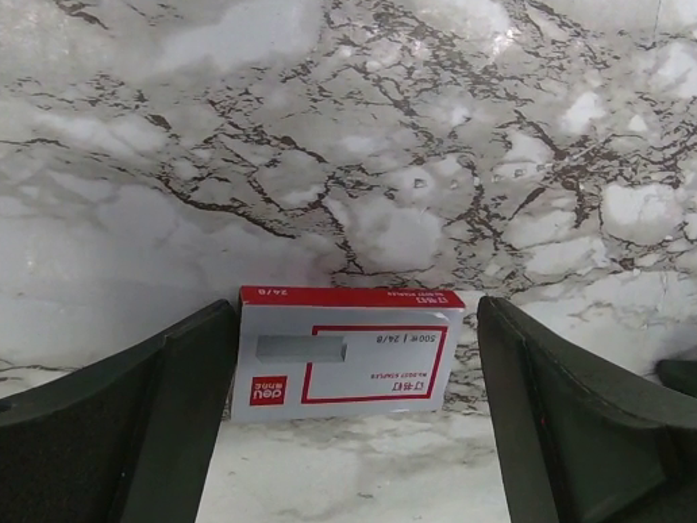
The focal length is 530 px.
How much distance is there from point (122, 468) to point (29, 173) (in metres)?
0.078

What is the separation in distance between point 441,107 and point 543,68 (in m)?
0.034

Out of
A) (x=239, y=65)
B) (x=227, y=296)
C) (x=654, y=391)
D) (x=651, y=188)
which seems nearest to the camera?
(x=654, y=391)

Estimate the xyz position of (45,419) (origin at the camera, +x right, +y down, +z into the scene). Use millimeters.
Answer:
(-39, 20, 71)

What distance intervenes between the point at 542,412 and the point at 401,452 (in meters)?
0.111

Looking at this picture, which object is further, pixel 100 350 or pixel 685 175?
pixel 685 175

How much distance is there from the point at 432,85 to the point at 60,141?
0.312 feet

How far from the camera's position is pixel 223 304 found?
14.3 cm

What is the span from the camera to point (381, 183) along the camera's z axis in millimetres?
152

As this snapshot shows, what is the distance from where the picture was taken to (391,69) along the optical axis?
0.459ft

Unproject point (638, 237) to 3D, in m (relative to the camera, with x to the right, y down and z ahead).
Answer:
(0.106, -0.009, 0.186)

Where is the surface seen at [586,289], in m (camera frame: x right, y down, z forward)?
(0.087, 0.010, 0.189)

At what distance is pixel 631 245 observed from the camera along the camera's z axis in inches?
7.35

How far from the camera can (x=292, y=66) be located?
0.438 feet

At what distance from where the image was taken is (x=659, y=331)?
8.22 inches

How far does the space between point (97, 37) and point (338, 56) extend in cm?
5.6

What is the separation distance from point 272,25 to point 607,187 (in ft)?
0.396

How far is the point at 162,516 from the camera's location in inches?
3.97

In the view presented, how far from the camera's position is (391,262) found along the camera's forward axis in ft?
0.534

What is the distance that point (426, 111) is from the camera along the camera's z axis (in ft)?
0.483

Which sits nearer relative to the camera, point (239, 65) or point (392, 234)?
point (239, 65)

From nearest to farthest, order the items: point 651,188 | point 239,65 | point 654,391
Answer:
point 654,391 < point 239,65 < point 651,188

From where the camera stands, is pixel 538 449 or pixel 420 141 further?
pixel 420 141
